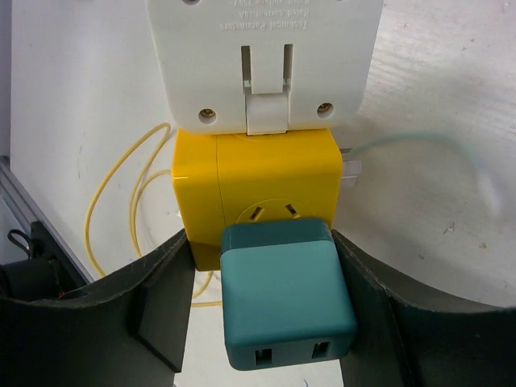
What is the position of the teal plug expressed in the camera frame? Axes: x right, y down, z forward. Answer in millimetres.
(7, 35, 95)

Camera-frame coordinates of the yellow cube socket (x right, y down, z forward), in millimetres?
(-11, -6, 106)

